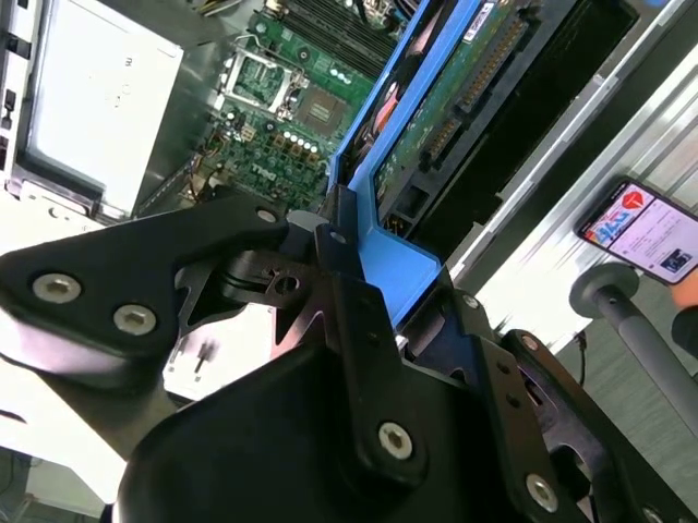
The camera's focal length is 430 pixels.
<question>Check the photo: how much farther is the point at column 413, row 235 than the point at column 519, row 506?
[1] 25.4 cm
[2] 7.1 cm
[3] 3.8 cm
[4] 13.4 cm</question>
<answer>2</answer>
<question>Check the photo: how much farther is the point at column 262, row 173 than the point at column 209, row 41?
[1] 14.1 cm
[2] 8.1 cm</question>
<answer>1</answer>
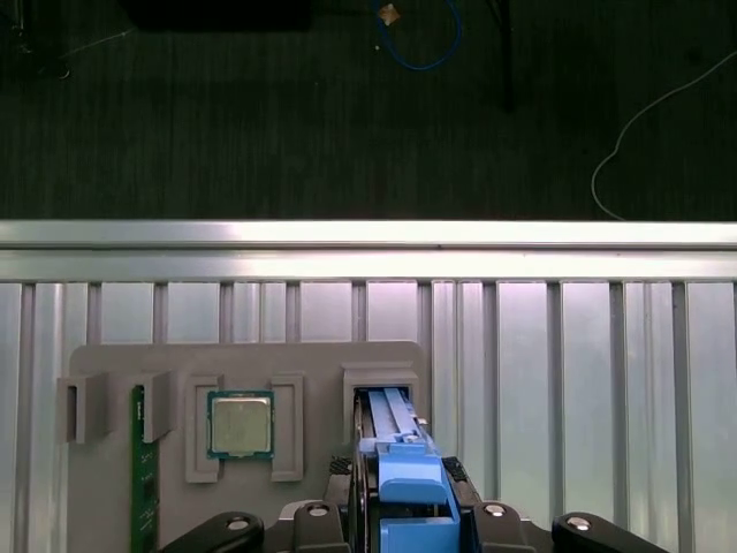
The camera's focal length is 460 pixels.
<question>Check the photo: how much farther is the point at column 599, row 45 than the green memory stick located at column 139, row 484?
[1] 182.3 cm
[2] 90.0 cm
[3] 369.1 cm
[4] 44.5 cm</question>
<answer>2</answer>
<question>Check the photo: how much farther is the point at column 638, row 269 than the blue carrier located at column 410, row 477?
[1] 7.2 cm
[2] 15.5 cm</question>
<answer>2</answer>
